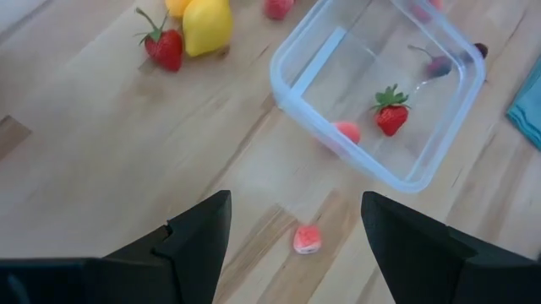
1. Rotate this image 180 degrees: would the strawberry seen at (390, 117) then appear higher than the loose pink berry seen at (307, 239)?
no
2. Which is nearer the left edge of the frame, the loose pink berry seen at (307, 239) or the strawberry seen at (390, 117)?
the loose pink berry
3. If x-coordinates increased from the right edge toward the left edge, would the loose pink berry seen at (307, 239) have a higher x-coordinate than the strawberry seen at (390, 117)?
yes
